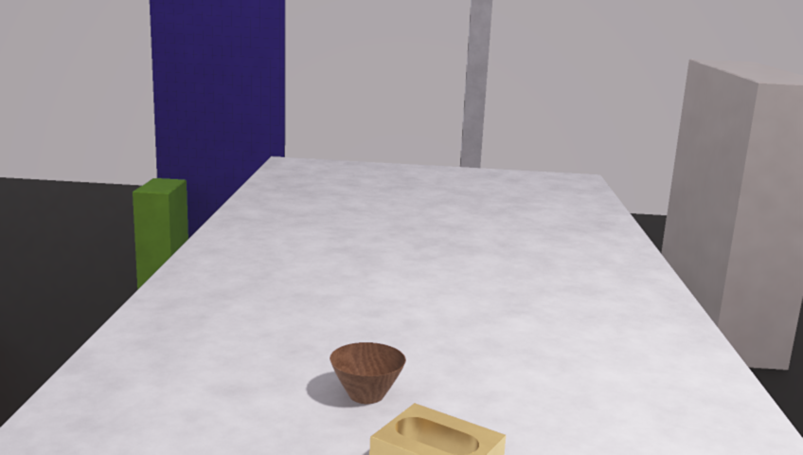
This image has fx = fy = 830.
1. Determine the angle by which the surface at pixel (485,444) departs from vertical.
90 degrees
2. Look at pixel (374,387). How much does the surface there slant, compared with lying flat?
63 degrees
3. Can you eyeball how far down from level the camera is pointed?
17 degrees
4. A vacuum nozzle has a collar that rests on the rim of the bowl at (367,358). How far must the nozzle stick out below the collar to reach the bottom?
43 mm
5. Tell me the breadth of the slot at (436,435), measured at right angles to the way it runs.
41 mm
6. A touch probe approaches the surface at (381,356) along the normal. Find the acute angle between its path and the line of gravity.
65 degrees
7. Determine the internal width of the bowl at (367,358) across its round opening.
84 mm
